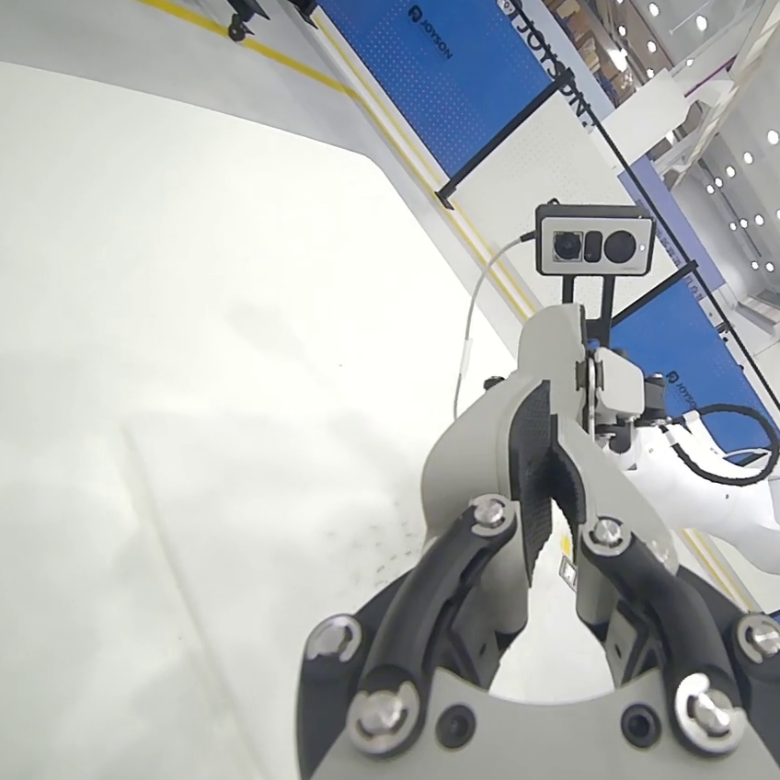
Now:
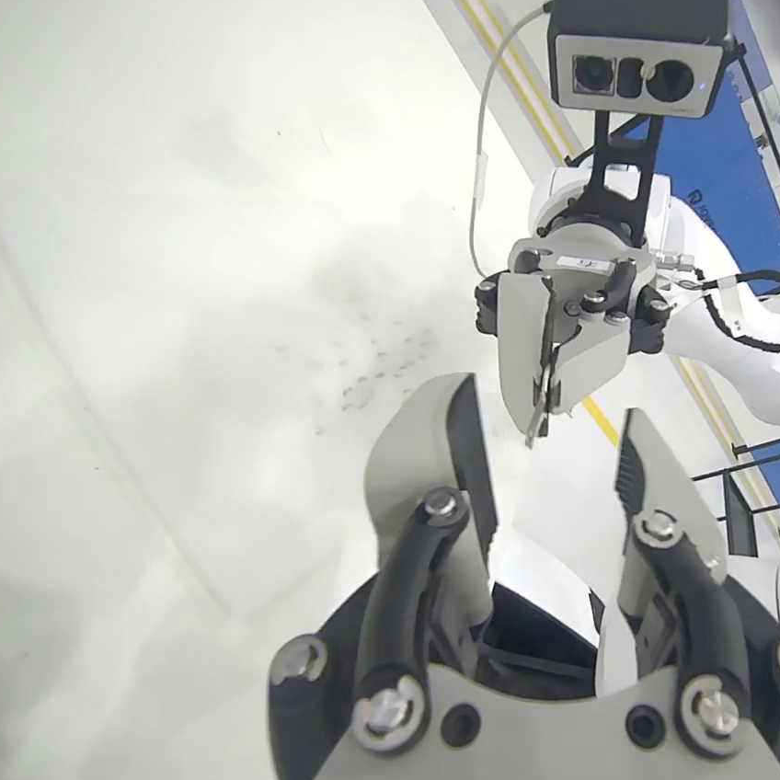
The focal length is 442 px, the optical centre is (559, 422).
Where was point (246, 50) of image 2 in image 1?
[321, 308]
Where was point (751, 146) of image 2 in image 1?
[713, 333]
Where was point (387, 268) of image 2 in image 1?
[416, 461]
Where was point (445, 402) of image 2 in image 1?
moved
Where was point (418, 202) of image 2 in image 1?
[441, 407]
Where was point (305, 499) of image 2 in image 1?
hidden
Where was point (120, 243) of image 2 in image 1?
[222, 453]
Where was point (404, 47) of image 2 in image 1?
[432, 294]
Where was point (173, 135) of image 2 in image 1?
[267, 372]
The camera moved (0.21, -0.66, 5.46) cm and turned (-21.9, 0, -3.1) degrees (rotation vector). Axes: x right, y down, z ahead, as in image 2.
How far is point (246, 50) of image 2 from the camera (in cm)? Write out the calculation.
Match in image 1: (321, 308)
Lens distortion: too large to triangulate
Depth ≈ 27.2 cm
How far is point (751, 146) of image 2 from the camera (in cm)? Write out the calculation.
Match in image 1: (713, 333)
Lens distortion: too large to triangulate
Depth ≈ 255.0 cm
